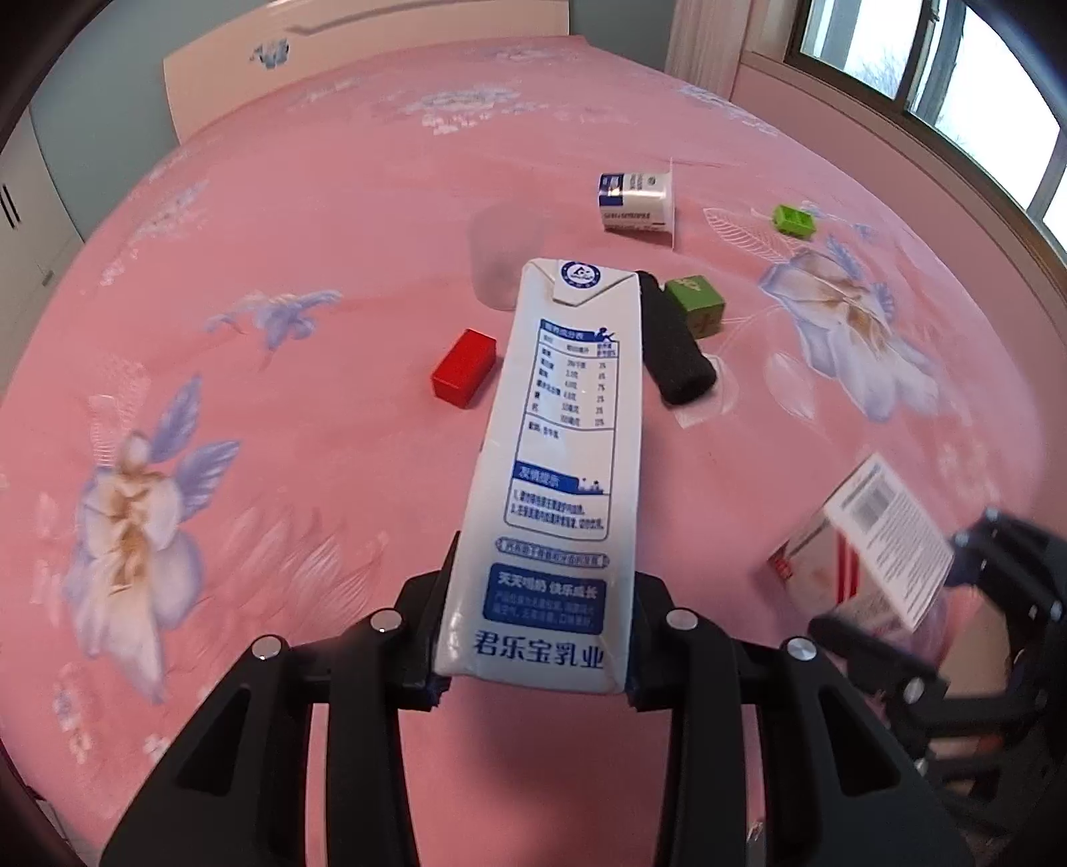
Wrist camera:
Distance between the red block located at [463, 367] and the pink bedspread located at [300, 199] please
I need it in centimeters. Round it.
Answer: About 36 cm
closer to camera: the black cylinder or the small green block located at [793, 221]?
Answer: The black cylinder
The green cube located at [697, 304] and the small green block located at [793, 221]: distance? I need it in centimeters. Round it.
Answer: About 22 cm
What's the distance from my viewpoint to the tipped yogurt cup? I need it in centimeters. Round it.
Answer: About 27 cm
